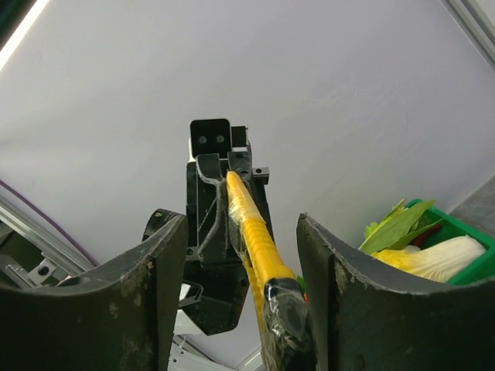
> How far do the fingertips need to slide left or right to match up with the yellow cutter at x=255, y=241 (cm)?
0.5 centimeters right
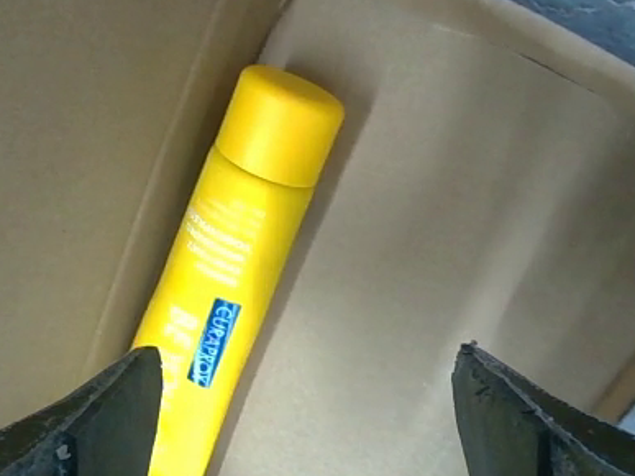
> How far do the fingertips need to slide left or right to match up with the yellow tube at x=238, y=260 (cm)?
1.9 centimeters left
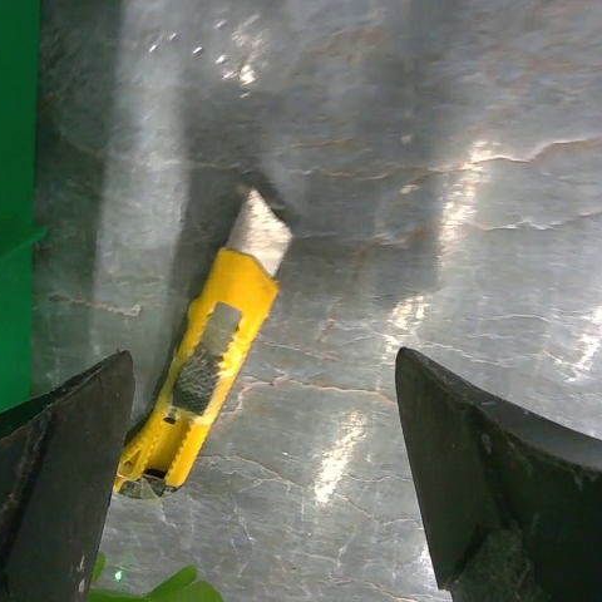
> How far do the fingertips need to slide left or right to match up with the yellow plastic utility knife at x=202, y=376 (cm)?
2.1 centimeters left
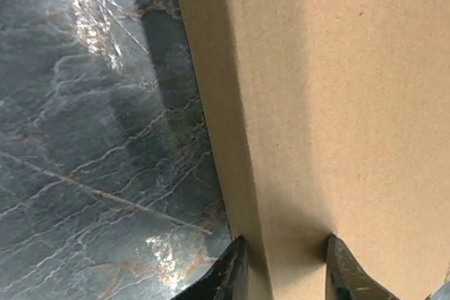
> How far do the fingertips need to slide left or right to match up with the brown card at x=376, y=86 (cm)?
2.6 centimeters right
